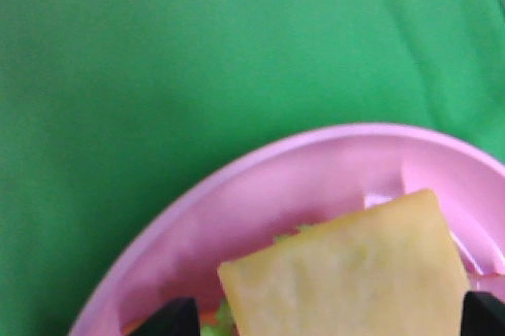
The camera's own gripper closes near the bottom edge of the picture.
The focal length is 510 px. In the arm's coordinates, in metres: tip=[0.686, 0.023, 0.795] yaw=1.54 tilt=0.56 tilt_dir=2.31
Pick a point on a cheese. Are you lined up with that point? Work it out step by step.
Cheese: pixel (346, 309)
Where the gripper would land: (277, 303)
Offset right in the picture ≈ 0.023 m
Offset up in the picture ≈ -0.003 m
Picture right, in the arm's axes = (cos(yaw), sin(yaw)) = (cos(1.54), sin(1.54)) = (0.031, 1.000)
Picture up, in the arm's axes = (-sin(yaw), cos(yaw)) = (-1.000, 0.031)
Move = offset right × picture right + offset up × picture up = 0.023 × (0.031, 1.000) + (-0.003) × (-1.000, 0.031) = (0.004, 0.023) m
Target = tip + move = (0.686, 0.023) + (0.004, 0.023) = (0.690, 0.046) m
Length of the move = √(0.004² + 0.023²) = 0.023 m
Lined up (within 0.02 m)? 0.023 ≥ 0.02, so no
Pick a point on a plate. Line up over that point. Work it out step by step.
Plate: pixel (314, 175)
Where the gripper would land: (277, 303)
Offset right in the picture ≈ 0.019 m
Offset up in the picture ≈ 0.040 m
Picture right, in the arm's axes = (cos(yaw), sin(yaw)) = (cos(1.54), sin(1.54)) = (0.031, 1.000)
Picture up, in the arm's axes = (-sin(yaw), cos(yaw)) = (-1.000, 0.031)
Move = offset right × picture right + offset up × picture up = 0.019 × (0.031, 1.000) + 0.040 × (-1.000, 0.031) = (-0.039, 0.020) m
Target = tip + move = (0.686, 0.023) + (-0.039, 0.020) = (0.647, 0.043) m
Length of the move = √((-0.039)² + 0.020²) = 0.044 m
Already lined up (within 0.02 m)? 0.044 ≥ 0.02, so no
